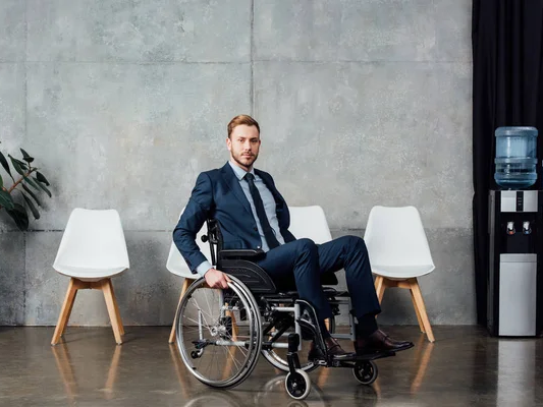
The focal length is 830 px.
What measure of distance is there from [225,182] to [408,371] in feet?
4.39

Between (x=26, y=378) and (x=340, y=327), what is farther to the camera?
(x=340, y=327)

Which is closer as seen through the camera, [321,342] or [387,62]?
[321,342]

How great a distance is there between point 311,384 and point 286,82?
2.59 m

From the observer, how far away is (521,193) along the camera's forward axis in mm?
5314

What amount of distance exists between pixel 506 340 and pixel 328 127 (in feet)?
6.13

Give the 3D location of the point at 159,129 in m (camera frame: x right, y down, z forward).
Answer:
(-0.79, -0.52, 5.86)

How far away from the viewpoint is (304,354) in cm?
478

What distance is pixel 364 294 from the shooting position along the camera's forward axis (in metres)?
3.62

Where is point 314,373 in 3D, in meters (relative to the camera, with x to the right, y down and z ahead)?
(0.22, 0.86, 4.20)

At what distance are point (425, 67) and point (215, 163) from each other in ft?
5.33

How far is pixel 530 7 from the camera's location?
18.7ft

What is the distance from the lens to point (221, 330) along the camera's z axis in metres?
3.75

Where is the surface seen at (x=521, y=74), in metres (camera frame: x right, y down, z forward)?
(1.71, -0.89, 5.75)

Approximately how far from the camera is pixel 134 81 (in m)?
5.84

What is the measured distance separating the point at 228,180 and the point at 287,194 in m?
1.96

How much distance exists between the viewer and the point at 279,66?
19.2ft

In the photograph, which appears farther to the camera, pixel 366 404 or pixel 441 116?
pixel 441 116

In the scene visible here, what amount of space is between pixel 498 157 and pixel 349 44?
1.29 meters

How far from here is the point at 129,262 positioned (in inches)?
233

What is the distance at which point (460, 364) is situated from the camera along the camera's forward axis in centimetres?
441
